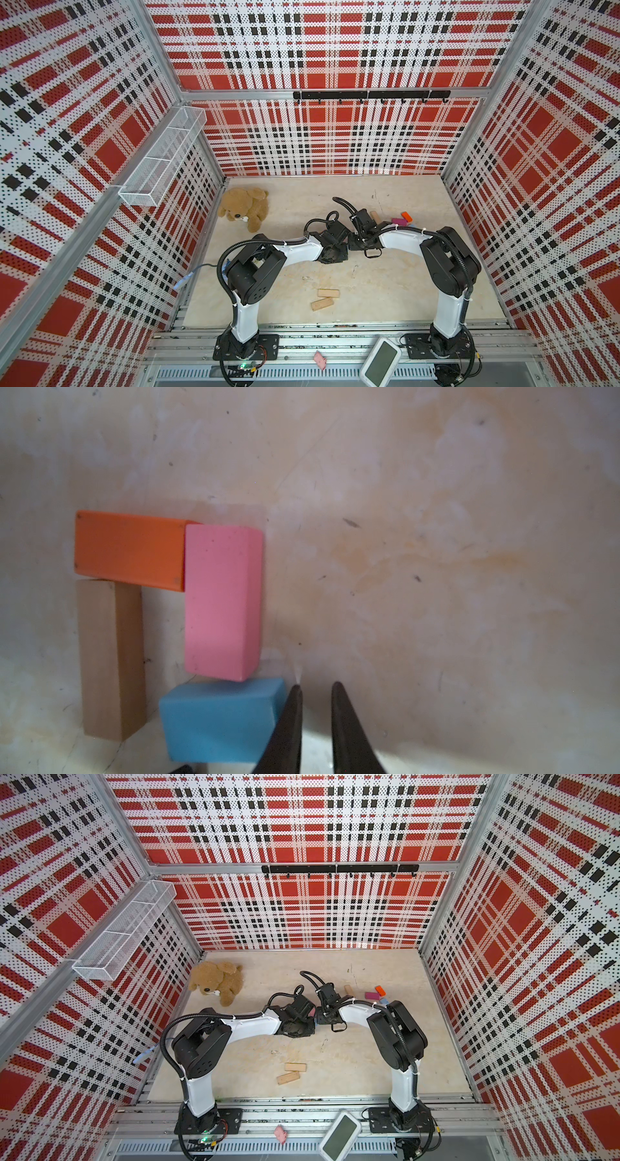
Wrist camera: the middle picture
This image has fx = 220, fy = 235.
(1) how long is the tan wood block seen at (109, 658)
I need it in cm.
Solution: 7.4
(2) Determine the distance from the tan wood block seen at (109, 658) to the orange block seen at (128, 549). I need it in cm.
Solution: 5.3
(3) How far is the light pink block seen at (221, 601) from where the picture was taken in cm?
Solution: 9.0
